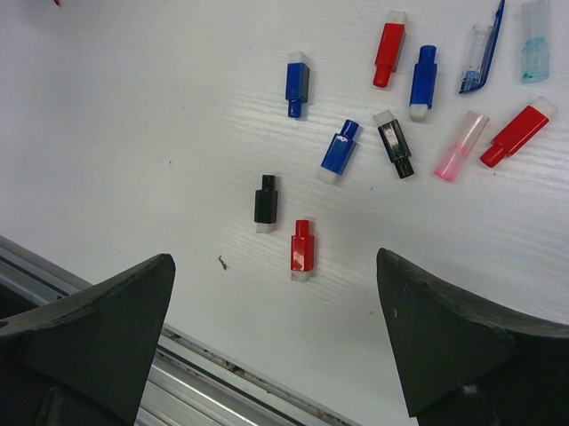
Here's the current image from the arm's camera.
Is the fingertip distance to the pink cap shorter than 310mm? yes
